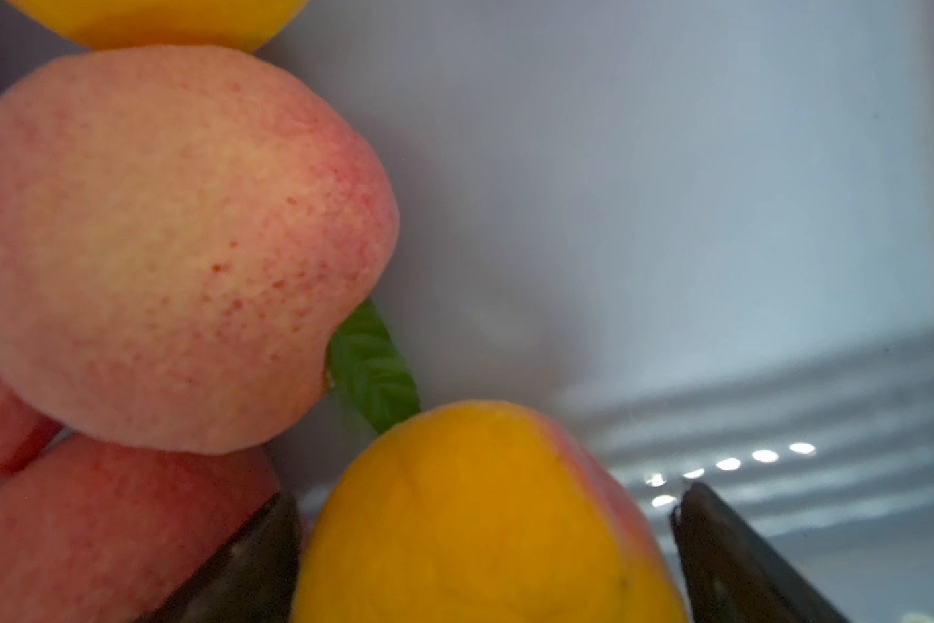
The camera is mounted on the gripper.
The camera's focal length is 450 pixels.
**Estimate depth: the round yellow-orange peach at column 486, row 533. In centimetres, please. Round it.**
By my estimate, the round yellow-orange peach at column 486, row 533 is 6 cm from the camera.

